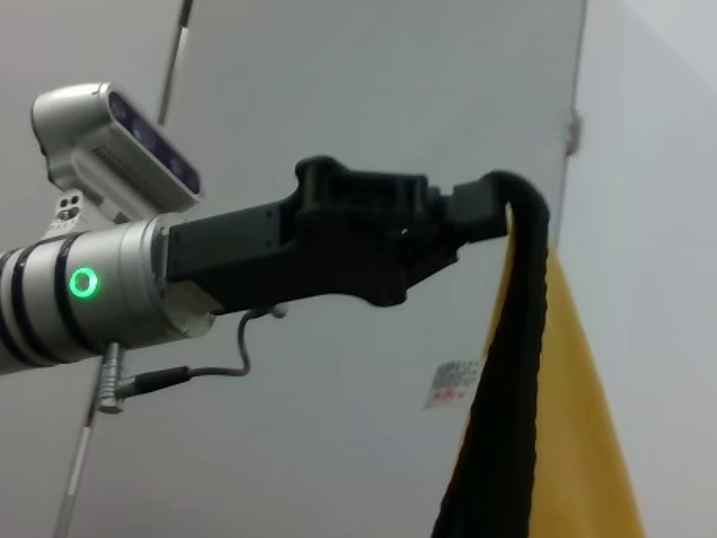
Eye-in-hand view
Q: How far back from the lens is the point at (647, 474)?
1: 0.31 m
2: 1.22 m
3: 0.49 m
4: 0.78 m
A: 4
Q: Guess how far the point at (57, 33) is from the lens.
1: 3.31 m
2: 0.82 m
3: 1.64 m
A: 2
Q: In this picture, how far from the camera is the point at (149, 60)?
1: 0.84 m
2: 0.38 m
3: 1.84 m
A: 1
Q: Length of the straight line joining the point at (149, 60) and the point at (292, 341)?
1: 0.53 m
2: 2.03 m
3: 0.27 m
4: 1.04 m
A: 3
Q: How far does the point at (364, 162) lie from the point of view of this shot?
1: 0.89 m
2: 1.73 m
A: 1
